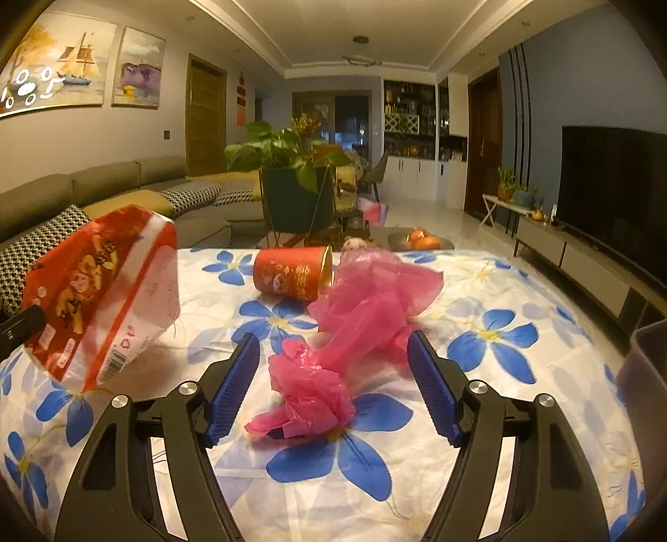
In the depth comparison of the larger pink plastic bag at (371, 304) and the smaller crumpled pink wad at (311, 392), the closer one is the smaller crumpled pink wad.
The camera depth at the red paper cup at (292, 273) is 27.3 centimeters.
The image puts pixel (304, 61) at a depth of 338.6 centimeters.
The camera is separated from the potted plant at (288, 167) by 50.3 centimeters.
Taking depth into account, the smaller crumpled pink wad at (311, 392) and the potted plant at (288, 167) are 47.3 centimeters apart.
